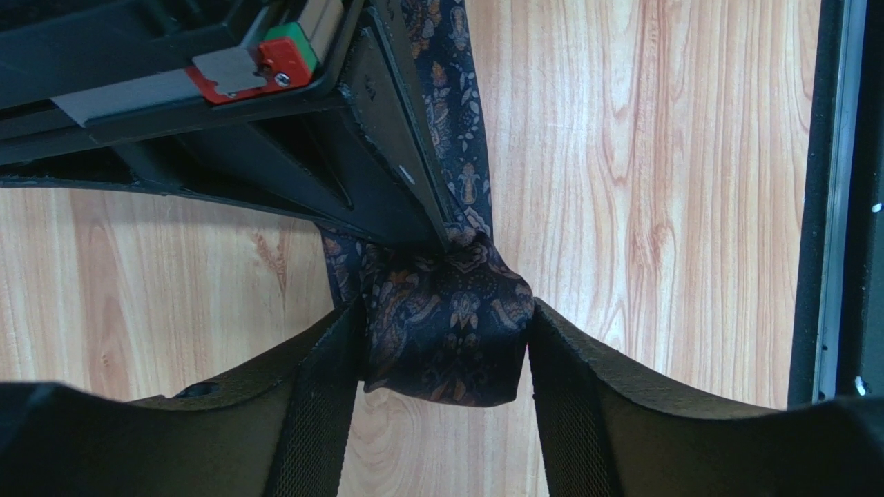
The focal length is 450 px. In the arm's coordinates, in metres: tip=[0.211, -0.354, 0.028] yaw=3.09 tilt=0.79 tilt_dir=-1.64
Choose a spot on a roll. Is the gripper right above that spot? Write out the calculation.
Roll: at (447, 342)
Where the gripper would land: (445, 309)
Offset right in the image ≈ -0.001 m
Offset up in the image ≈ -0.005 m
Image right, in the arm's axes = (cos(yaw), sin(yaw)) = (cos(3.09), sin(3.09)) = (-0.999, 0.052)
Image up, in the arm's axes = (-sin(yaw), cos(yaw)) = (-0.052, -0.999)
Move = offset right × image right + offset up × image up = -0.001 × (-0.999, 0.052) + (-0.005) × (-0.052, -0.999) = (0.001, 0.005) m
Target = tip + move = (0.211, -0.354) + (0.001, 0.005) = (0.212, -0.349) m
Distance to move = √(0.001² + 0.005²) = 0.005 m
Lined up (within 0.02 m)? 0.005 < 0.02, so yes
